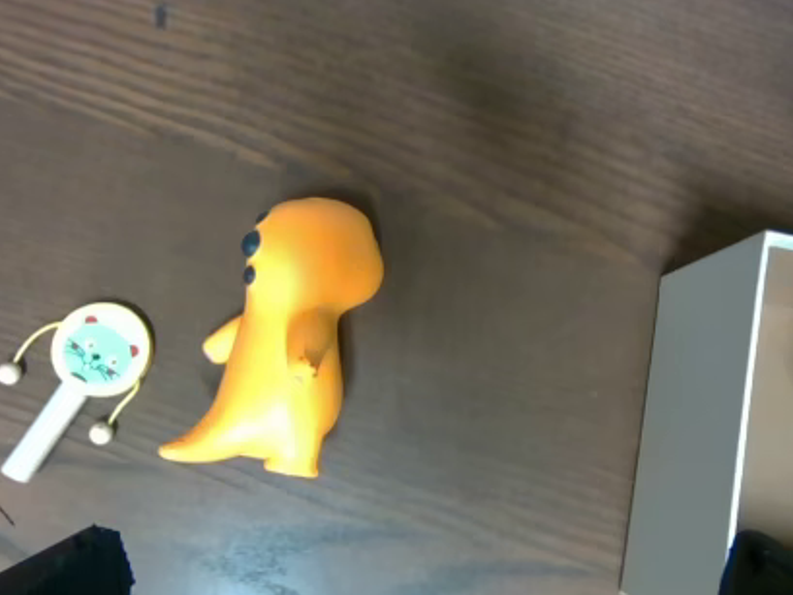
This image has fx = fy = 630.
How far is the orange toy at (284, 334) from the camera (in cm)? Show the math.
Actual size ≈ 12.9 cm
Edge pixels: (241, 455), (333, 202)
Apparent size = √((333 − 241)² + (455 − 202)²) = 269 px
Depth = focal length × actual size / apparent size = 630 × 12.9 / 269 = 30.2 cm
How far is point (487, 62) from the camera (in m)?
0.38
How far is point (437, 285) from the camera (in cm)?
36.3
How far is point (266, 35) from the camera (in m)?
0.37
